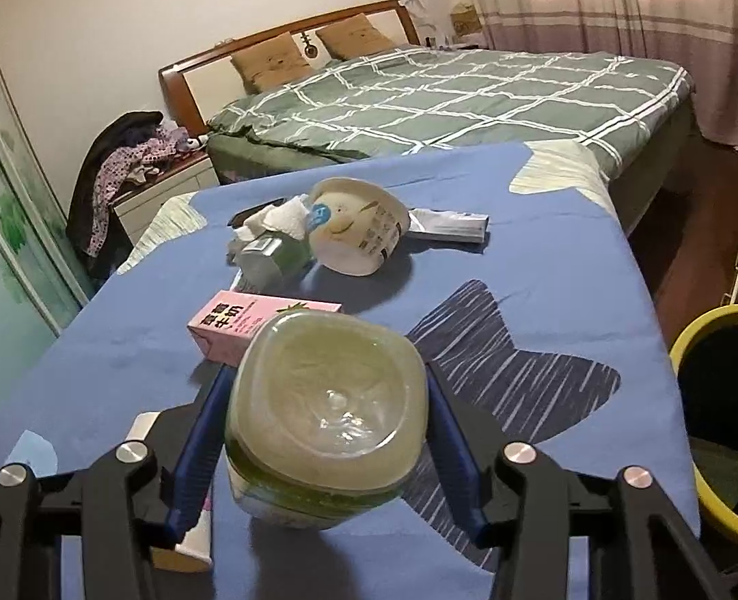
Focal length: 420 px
greater camera distance (the spot at (407, 161), the spot at (667, 227))	the spot at (667, 227)
viewer distance to the spot at (305, 93)	2.04 m
flat silvery wrapper in view	true
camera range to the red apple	not in this picture
